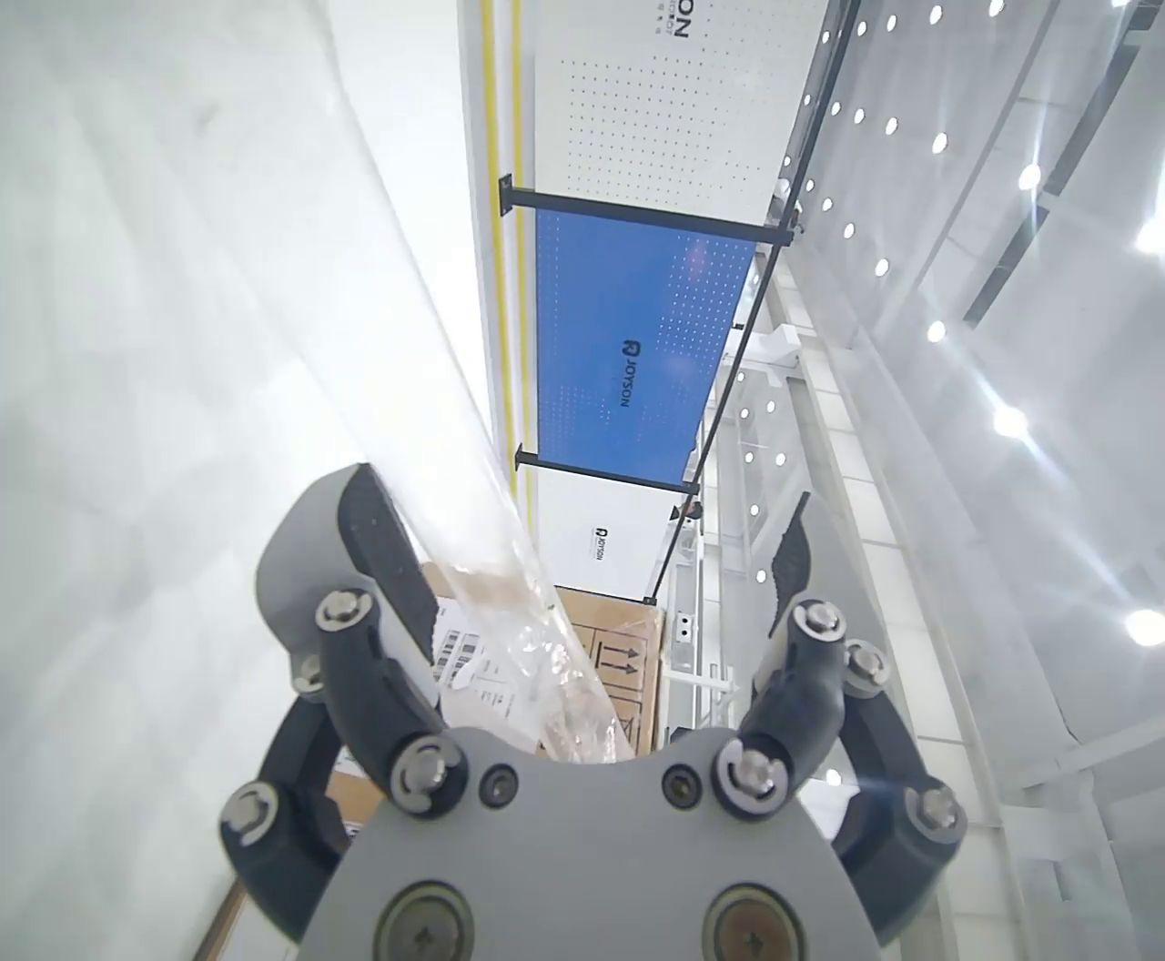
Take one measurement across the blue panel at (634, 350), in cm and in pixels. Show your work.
True span ≈ 89.2 cm
Edges: (537, 334), (717, 364)
Span in pixels = √((717 - 537)² + (364 - 334)²) = 182 px
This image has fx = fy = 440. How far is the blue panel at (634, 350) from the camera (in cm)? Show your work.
Depth = focal length · true span / span in pixels = 440 · 89.2 / 182 = 215.6 cm
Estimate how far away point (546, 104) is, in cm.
153.8
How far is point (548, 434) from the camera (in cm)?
259.7
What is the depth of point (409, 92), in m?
1.041
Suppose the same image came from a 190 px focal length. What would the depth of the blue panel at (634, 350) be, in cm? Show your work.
Depth = focal length · true span / span in pixels = 190 · 89.2 / 182 = 93.1 cm
